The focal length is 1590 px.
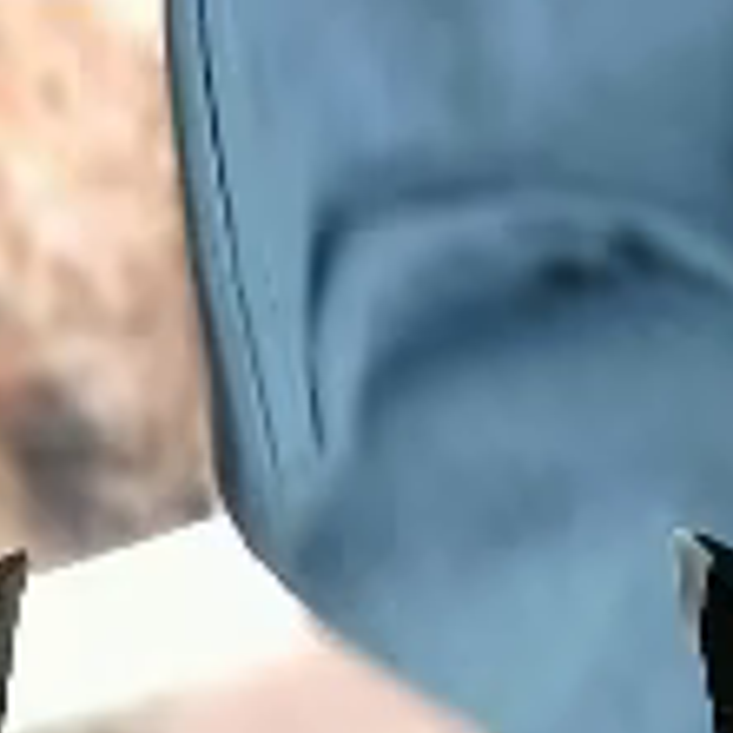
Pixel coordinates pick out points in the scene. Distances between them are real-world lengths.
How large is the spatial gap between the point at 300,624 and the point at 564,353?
60 millimetres

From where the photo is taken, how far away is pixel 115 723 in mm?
239

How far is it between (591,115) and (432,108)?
0.03m

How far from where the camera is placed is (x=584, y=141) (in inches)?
8.99

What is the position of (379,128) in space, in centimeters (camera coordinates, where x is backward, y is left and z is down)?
(-21.2, -0.2, -3.2)

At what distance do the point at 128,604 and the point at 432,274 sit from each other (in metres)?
0.07

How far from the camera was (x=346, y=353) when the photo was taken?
0.22m

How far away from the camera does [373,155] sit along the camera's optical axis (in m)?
0.21

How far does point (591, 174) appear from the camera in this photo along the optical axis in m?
0.23

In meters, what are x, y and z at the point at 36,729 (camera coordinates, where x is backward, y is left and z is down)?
(-0.231, 0.048, 0.053)

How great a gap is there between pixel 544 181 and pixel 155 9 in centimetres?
6.5

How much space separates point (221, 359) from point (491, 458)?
0.05m

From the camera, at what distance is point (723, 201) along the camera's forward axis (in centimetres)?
24.1

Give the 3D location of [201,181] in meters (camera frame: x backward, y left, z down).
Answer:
(-0.202, 0.021, -0.024)

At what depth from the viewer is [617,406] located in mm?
242

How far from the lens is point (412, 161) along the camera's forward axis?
0.22 m

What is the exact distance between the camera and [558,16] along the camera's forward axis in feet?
0.71
